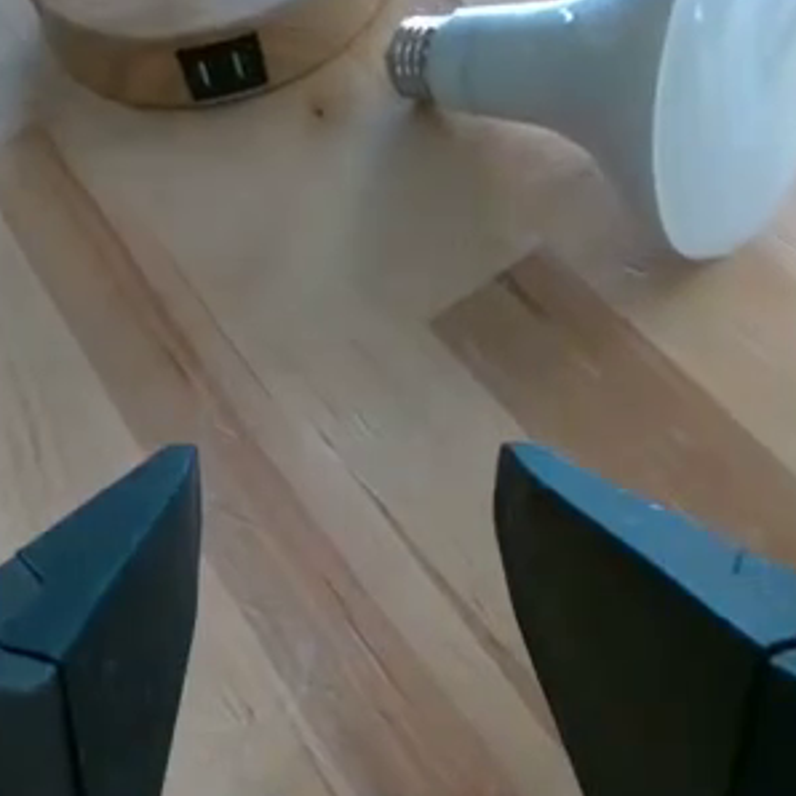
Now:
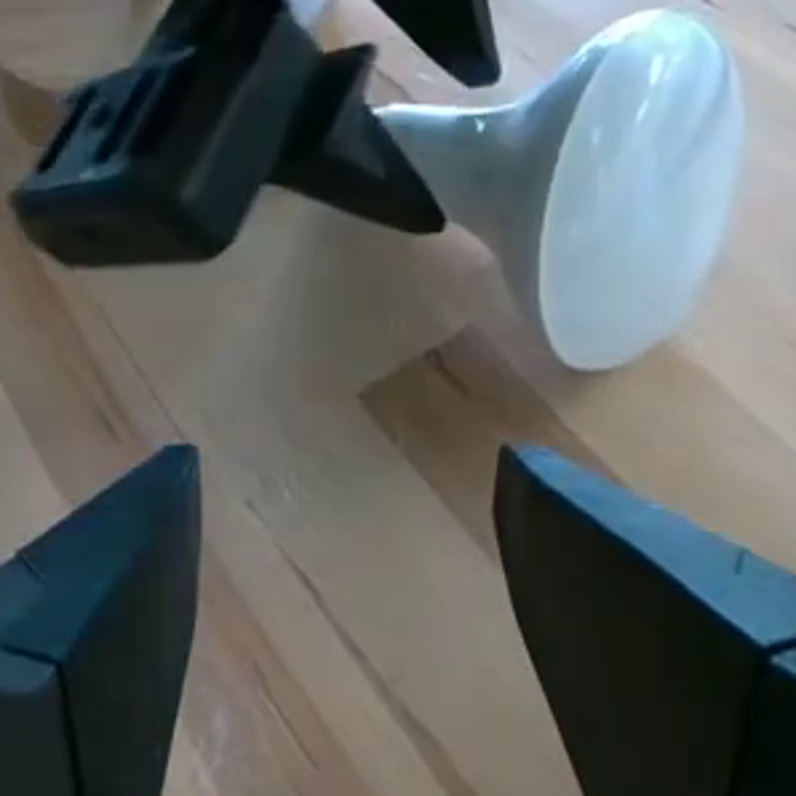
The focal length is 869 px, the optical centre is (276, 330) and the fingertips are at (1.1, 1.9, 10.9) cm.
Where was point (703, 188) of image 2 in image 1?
out of view
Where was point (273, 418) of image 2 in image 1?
[343, 348]
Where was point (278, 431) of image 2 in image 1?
[348, 361]
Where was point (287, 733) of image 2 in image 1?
[374, 664]
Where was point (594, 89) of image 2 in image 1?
out of view
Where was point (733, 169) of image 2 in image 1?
out of view
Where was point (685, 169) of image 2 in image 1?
[785, 52]
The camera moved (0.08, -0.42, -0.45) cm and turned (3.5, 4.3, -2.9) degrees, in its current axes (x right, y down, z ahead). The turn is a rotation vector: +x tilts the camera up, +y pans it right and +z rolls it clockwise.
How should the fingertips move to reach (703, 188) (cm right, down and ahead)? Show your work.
Same point in image 1: out of view, so can't triangulate
Depth: about 21.2 cm
Right of the camera = (x - centre x) * depth / focal length = (703 - 276) * 21.2 / 869 = 10.4 cm
Down from the camera = (y - centre y) * depth / focal length = (188 - 330) * 21.2 / 869 = -3.5 cm
From the fingertips = (right, down, depth) - fingertips = (10.4, -3.5, 21.2) - (1.1, 1.9, 10.9) = (9.3, -5.4, 10.3) cm
Between the fingers? no
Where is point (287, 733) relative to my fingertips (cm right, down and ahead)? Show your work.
Same point in image 1: (374, 664)
Lens distortion: small
With the camera's turn undone = (374, 664) rotated by (-3.5, -4.3, 2.9) degrees = (291, 728)
Shift in y = 728 - 733 = -5 px, too small to triangulate
Depth: about 20.3 cm
Right of the camera = (x - centre x) * depth / focal length = (287 - 276) * 20.3 / 869 = 0.3 cm
Down from the camera = (y - centre y) * depth / focal length = (733 - 330) * 20.3 / 869 = 9.4 cm
From the fingertips = (right, down, depth) - fingertips = (0.3, 9.4, 20.3) - (1.1, 1.9, 10.9) = (-0.8, 7.5, 9.4) cm
Between the fingers? no
